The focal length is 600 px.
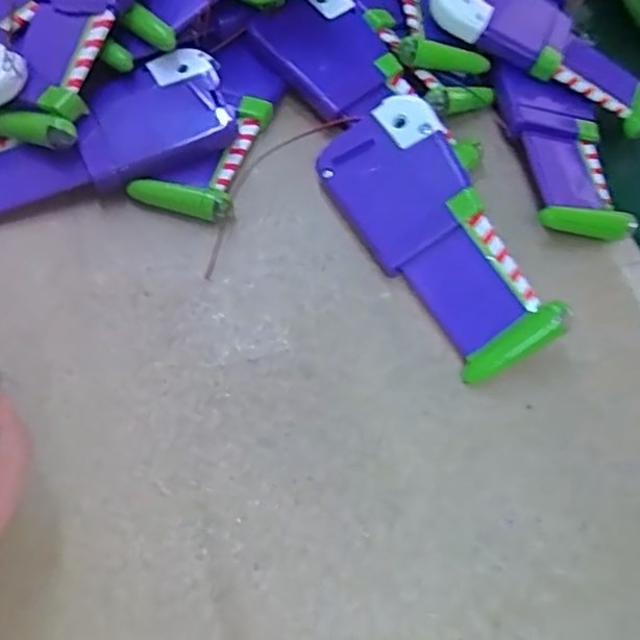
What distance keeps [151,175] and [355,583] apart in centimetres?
17.6

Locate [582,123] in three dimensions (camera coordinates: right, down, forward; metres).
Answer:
(0.123, -0.092, 0.282)

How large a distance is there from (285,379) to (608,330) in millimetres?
130

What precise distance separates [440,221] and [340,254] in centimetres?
4.3

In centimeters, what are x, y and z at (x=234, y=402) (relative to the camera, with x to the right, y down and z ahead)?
(-3.1, 3.0, 21.5)

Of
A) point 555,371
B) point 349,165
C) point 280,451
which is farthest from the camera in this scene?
point 349,165

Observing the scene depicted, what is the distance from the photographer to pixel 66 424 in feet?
0.673

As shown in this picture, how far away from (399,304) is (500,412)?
0.056m

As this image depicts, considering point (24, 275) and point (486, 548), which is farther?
point (24, 275)

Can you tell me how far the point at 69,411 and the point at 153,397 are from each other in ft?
0.093

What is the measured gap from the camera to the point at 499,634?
18.5 cm

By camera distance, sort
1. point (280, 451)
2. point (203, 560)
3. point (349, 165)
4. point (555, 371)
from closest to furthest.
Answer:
point (203, 560) → point (280, 451) → point (555, 371) → point (349, 165)

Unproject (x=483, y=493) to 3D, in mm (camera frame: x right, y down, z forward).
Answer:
(55, 59, 204)

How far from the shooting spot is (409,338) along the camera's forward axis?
0.232 metres

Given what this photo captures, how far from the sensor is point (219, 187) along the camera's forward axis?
0.829ft

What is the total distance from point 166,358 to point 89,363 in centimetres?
2.7

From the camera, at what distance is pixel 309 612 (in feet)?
0.598

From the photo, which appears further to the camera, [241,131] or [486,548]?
[241,131]

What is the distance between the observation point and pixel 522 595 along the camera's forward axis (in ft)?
0.626

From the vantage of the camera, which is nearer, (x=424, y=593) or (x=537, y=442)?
(x=424, y=593)

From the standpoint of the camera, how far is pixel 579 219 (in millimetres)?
250

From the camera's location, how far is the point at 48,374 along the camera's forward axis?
0.215m

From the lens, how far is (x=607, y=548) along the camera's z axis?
0.199 metres
